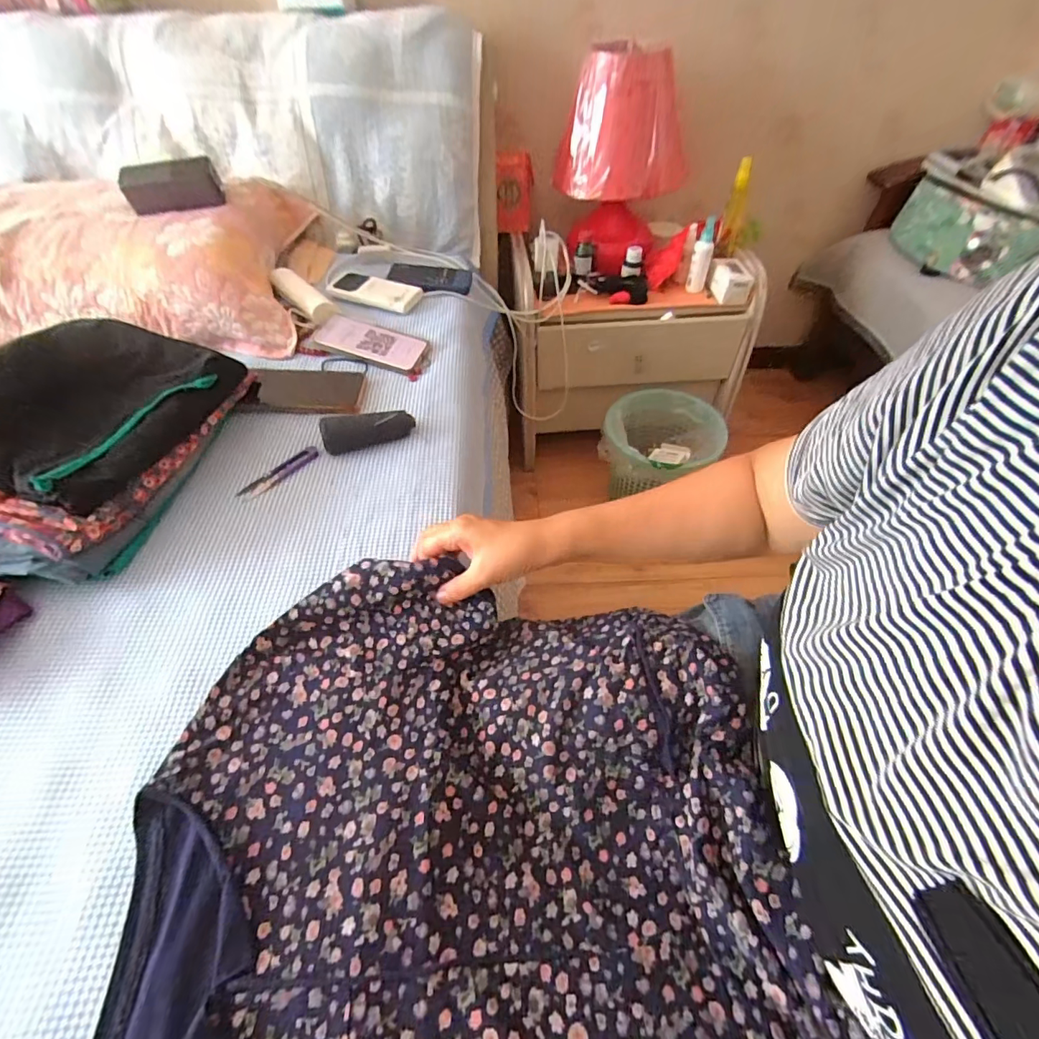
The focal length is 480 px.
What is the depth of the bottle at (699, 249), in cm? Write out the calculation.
Edges: (711, 215), (693, 293)
Actual span ≈ 16.3 cm
Span in pixels = sqrt((711 - 693)^2 + (293 - 215)^2) = 80 px
Depth = focal length * actual span / span in pixels = 480 * 16.3 / 80 = 97.8 cm
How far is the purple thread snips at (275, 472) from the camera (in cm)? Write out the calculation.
Edges: (238, 497), (316, 447)
Actual span ≈ 10.9 cm
Span in pixels = sqrt((316 - 238)^2 + (497 - 447)^2) = 93 px
Depth = focal length * actual span / span in pixels = 480 * 10.9 / 93 = 56.3 cm
